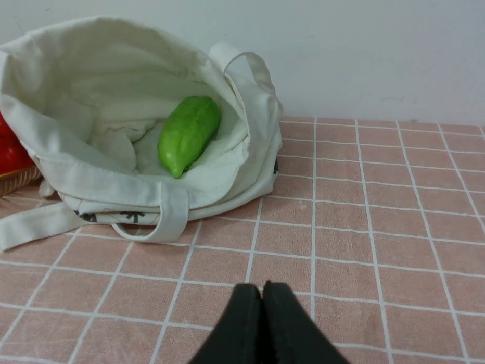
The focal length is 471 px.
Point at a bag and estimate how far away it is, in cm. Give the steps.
Pixel: (74, 171)
Edges: (17, 135), (279, 121)
Size in the image = √((279 - 17)² + (135 - 121)²) = 262 px
Actual size ≈ 21.3 cm
Depth = focal length · actual size / size in the image = 471 · 21.3 / 262 = 38.3 cm
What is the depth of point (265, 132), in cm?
41.3
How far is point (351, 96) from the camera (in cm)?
55.5
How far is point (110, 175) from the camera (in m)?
0.361
